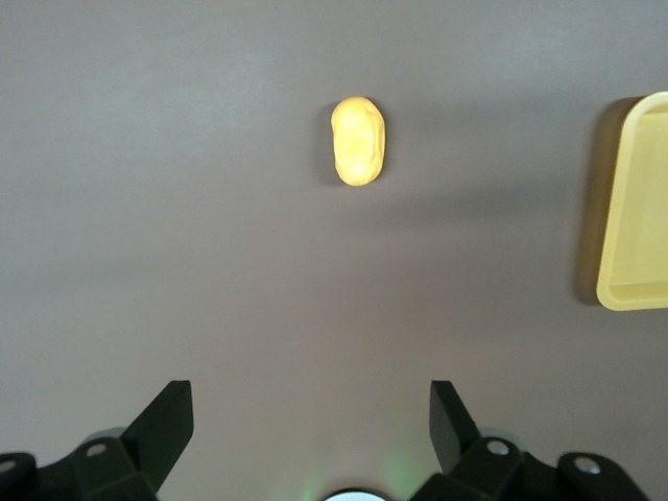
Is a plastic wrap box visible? No
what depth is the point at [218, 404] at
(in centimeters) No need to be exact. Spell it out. Sixty centimetres
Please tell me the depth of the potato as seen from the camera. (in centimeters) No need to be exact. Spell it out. Forty-two centimetres
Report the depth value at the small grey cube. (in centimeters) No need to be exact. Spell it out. No small grey cube visible
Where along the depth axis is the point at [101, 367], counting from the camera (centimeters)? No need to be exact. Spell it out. Fifty-eight centimetres
